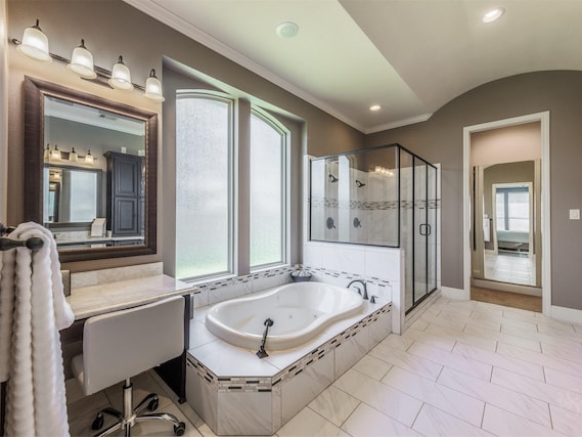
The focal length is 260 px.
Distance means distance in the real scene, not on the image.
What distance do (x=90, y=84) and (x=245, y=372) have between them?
2.09 meters

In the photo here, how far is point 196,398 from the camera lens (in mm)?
1614

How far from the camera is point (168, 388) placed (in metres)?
1.82

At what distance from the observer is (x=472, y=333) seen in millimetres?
2707

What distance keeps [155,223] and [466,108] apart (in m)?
4.17

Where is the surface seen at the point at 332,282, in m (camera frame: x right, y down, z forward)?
(0.50, 0.77, 3.14)

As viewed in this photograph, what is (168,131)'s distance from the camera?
2.20 metres

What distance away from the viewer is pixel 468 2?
2135 millimetres

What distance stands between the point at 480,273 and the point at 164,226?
479 centimetres

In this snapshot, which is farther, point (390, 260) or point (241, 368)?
point (390, 260)

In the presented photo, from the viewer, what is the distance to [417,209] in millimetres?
3514

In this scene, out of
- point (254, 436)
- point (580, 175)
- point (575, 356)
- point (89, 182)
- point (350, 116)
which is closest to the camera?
point (254, 436)

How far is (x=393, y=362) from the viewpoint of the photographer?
2168 mm

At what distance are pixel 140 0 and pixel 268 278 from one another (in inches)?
105

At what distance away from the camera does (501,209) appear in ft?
13.7

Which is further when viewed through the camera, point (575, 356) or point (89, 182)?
point (575, 356)

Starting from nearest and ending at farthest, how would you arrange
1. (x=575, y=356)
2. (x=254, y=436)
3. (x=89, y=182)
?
(x=254, y=436) < (x=89, y=182) < (x=575, y=356)

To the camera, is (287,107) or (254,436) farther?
(287,107)

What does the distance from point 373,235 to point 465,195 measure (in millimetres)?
1560

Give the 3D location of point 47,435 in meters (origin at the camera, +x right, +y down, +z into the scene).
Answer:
(-0.76, 0.68, 0.81)

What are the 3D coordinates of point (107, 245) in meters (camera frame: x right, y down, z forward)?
(-1.28, 0.19, 1.81)

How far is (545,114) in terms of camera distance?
10.3 feet

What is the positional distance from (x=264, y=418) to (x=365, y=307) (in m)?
1.39
